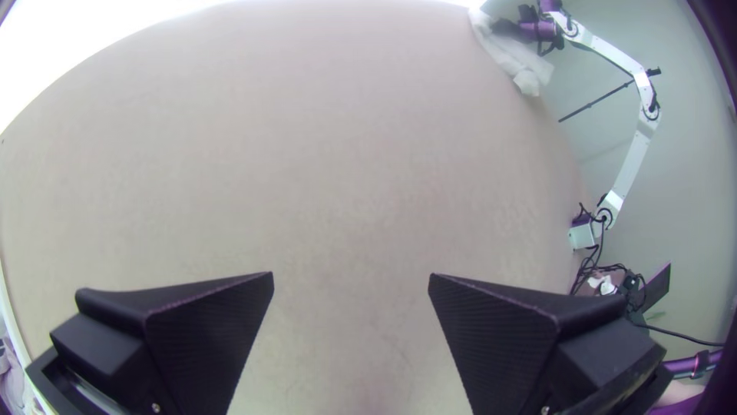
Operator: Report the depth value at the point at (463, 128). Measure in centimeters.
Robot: 36.7 cm
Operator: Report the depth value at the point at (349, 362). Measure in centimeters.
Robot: 22.7 cm
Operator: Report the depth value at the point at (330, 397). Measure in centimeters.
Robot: 21.1 cm
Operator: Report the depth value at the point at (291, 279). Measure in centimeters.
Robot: 22.9 cm
